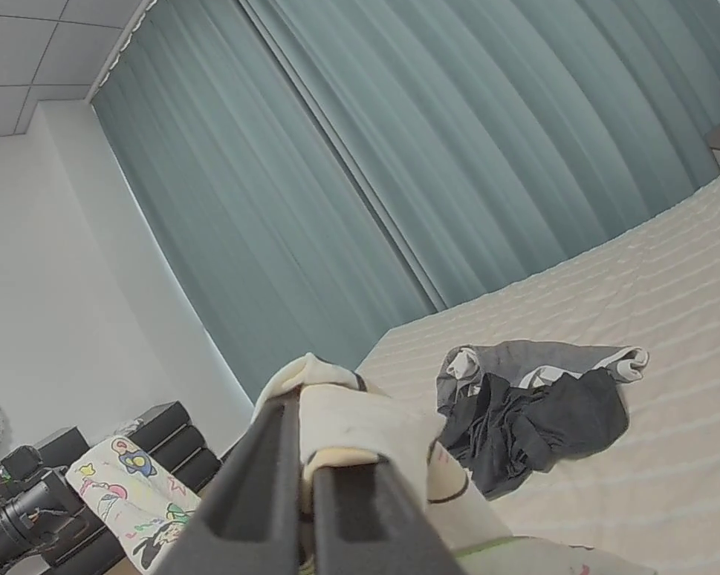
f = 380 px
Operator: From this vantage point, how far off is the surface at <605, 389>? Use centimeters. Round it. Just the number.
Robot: 66
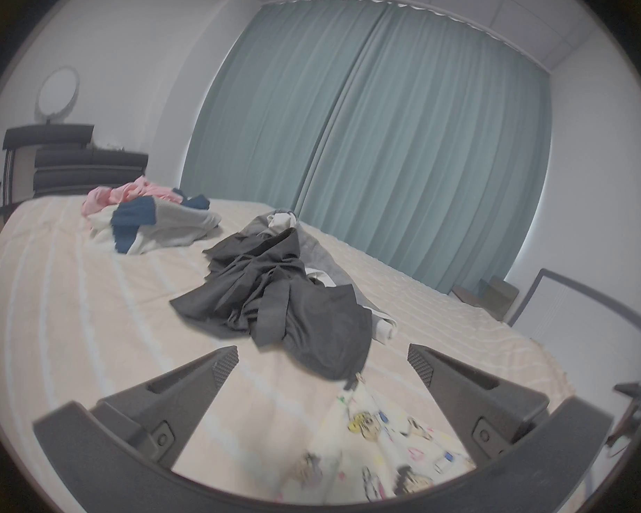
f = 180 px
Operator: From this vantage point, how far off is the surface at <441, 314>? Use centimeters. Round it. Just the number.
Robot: 61
